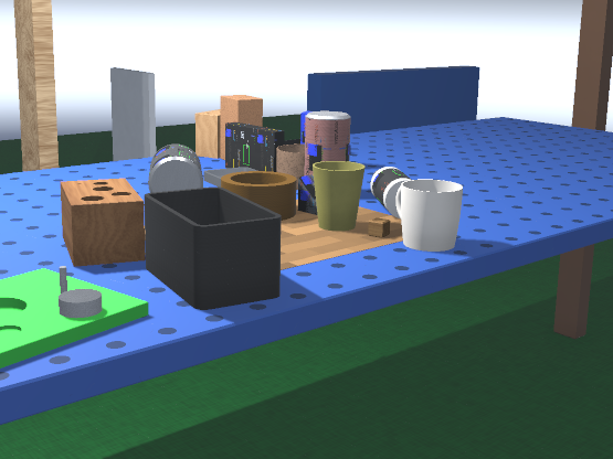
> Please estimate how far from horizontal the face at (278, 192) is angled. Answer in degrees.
90°.
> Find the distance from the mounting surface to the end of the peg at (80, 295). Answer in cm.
1.4 centimetres.
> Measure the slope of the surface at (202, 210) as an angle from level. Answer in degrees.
90°.
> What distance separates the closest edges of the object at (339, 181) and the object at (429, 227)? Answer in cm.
4.5 centimetres.
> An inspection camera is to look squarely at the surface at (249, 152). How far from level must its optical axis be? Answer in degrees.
0°.
